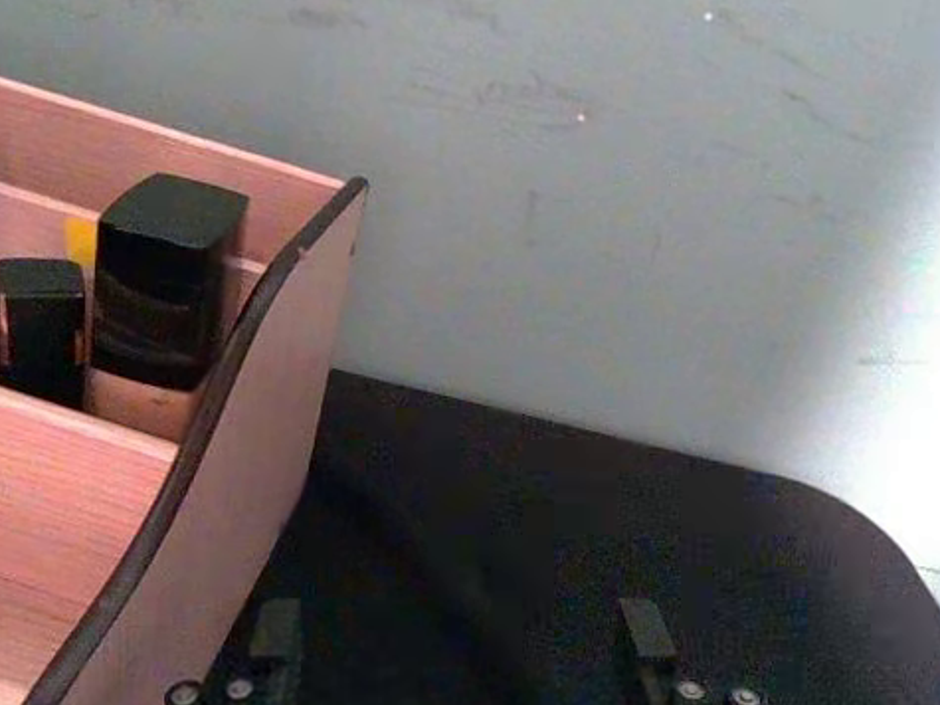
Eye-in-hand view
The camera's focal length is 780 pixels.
<question>Can the hand, opened 0.05 m, get around the cap at x=165, y=232? (Y/N)</question>
<answer>Y</answer>
<question>Length of the cap at x=165, y=232?</question>
<answer>0.052 m</answer>
